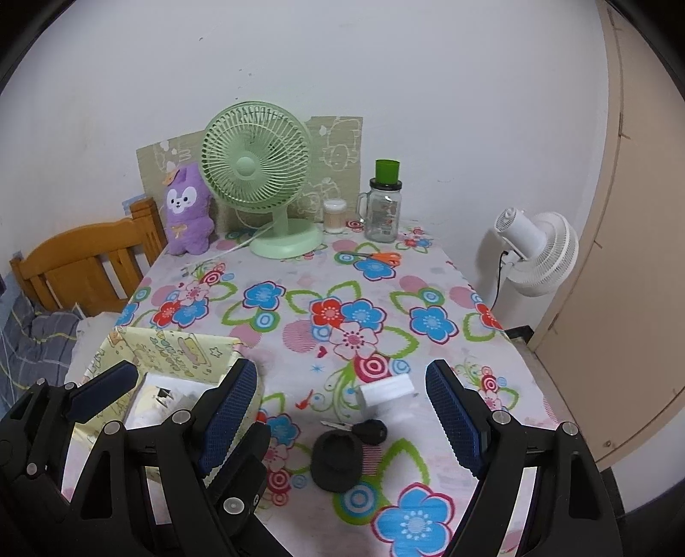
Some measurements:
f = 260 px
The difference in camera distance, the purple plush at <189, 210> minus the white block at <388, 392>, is 25.5 centimetres.
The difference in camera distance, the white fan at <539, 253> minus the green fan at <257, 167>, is 22.2 centimetres.
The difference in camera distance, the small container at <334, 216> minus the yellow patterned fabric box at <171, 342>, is 36.2 centimetres.
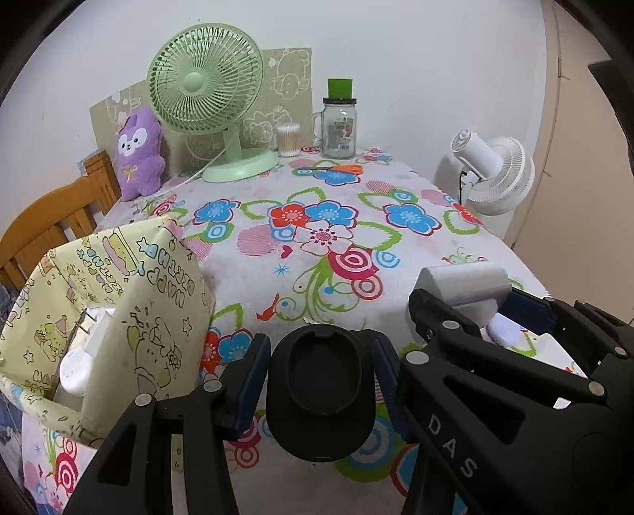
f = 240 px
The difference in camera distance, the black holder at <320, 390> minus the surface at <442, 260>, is -15.1 centimetres.
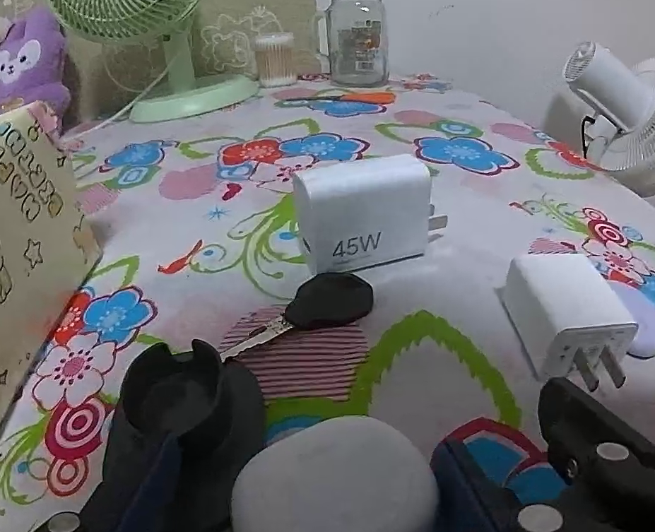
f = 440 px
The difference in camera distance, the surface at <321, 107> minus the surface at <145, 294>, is 25.3 centimetres.
